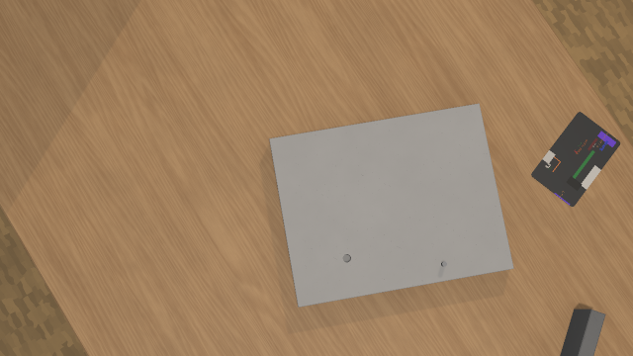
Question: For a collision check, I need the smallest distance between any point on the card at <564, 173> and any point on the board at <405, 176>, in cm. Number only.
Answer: 4.2

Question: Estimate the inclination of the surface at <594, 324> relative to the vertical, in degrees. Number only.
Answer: 90

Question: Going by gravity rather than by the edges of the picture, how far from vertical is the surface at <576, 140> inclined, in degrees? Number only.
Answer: 90

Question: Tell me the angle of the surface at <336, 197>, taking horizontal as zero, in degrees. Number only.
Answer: 0

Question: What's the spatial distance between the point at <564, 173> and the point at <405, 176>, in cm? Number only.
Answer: 16.6

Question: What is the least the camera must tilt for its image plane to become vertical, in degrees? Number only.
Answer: 81

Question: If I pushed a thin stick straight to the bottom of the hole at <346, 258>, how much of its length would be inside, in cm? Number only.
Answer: 0.8

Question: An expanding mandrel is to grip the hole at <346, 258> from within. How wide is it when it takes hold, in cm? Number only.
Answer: 0.8

